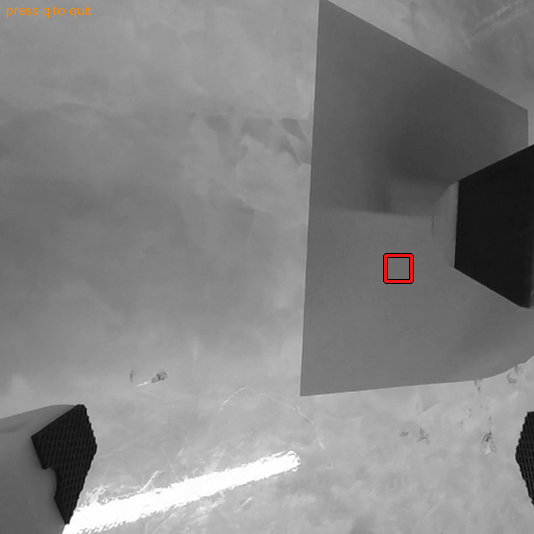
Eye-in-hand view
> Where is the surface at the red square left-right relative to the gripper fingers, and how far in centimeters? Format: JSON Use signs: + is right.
{"right_cm": 5.0}
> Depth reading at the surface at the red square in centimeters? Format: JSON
{"estimate_cm": 23.5}
